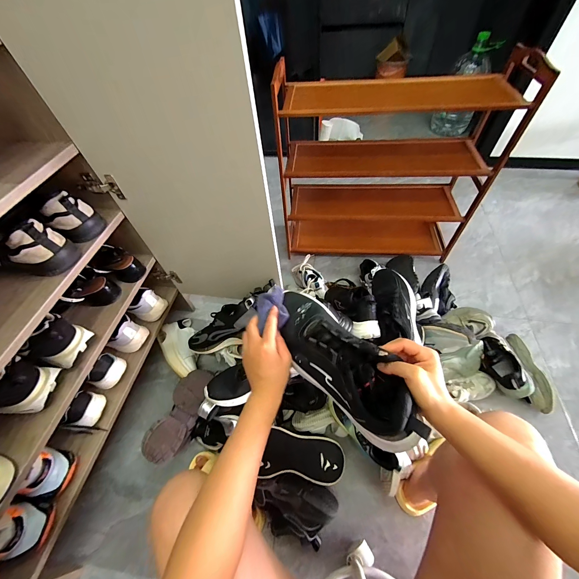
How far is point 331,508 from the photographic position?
62.7 centimetres

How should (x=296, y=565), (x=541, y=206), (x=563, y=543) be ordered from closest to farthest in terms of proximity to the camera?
(x=563, y=543) → (x=296, y=565) → (x=541, y=206)

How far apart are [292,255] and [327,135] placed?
3.003 ft

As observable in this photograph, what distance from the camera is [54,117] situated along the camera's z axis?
477mm

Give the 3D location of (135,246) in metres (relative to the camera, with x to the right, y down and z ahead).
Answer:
(-0.439, -0.122, 0.747)

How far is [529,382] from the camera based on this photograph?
73.0 centimetres

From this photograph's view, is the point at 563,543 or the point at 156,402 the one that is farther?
the point at 156,402

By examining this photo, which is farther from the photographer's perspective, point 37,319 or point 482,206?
point 482,206

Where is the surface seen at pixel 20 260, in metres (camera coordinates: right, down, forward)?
(-0.511, -0.055, 0.496)

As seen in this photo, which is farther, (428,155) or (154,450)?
(428,155)

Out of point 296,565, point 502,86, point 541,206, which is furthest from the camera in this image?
point 541,206

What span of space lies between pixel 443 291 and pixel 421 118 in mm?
1339

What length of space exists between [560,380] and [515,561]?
0.745 m

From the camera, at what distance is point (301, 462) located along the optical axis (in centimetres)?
63.7

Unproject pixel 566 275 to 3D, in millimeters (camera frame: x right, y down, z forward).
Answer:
(1069, -52, 1008)

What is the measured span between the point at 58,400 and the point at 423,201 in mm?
1224

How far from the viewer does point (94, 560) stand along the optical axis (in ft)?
2.071

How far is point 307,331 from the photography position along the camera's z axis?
0.422 m

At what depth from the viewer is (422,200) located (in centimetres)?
99.3

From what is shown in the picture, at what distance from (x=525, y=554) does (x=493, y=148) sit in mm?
1602

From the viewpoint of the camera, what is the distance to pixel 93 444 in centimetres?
63.1

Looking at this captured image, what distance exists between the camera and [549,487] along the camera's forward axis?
0.922 ft

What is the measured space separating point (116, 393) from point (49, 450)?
0.158 meters
